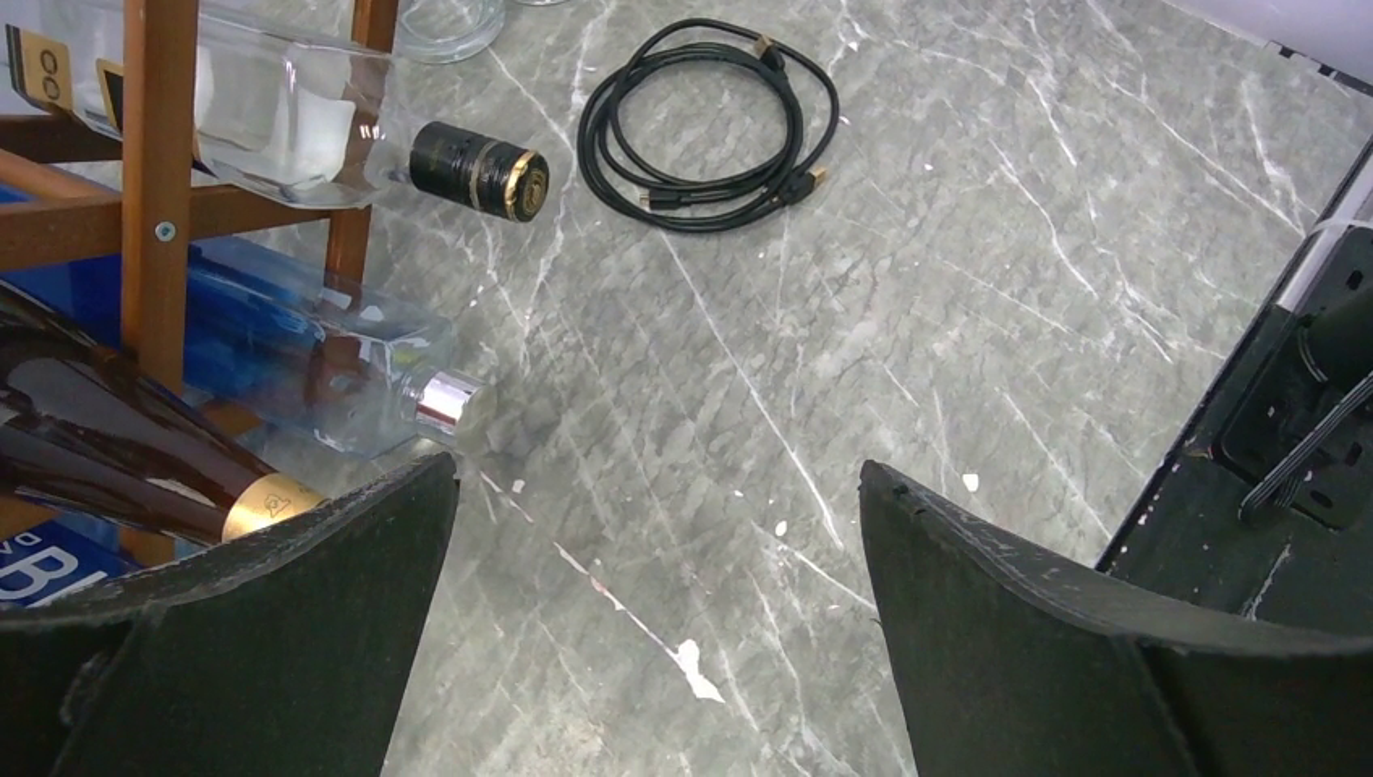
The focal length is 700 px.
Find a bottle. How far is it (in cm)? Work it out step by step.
Position in the image: (112, 452)
Edge pixels: (84, 510), (162, 389)
Size in the image = √((162 - 84)² + (510 - 389)²) = 144 px
True size ≈ 4.6 cm
Depth = focal length · true size / size in the image = 700 · 4.6 / 144 = 22.4 cm
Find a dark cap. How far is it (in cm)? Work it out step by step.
Position in the image: (470, 169)
Edge pixels: (411, 151), (545, 193)
Size in the image = √((545 - 411)² + (193 - 151)²) = 140 px
True size ≈ 5.4 cm
Depth = focal length · true size / size in the image = 700 · 5.4 / 140 = 27.0 cm
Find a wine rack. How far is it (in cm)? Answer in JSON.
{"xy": [83, 219], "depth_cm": 24.2}
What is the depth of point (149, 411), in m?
0.235
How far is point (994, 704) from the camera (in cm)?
8.6
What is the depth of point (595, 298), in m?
0.427
